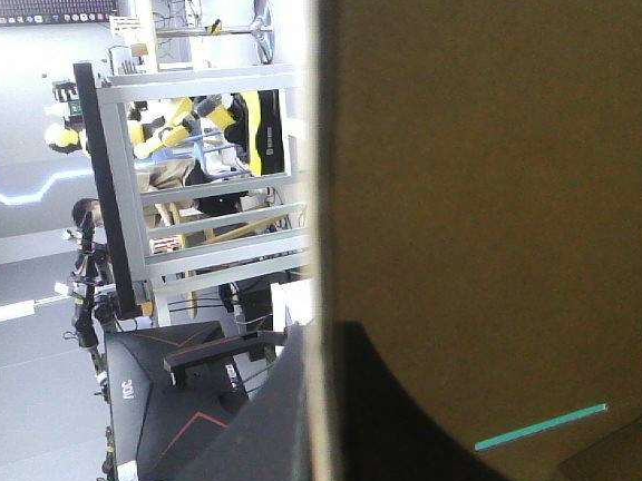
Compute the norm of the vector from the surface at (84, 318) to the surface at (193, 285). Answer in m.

0.46

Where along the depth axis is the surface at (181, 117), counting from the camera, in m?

2.69

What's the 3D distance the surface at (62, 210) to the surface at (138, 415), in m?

3.68

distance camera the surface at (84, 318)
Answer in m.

1.94

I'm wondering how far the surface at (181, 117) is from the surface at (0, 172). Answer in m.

2.53

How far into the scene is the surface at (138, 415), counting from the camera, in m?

1.41

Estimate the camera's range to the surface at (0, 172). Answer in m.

4.41

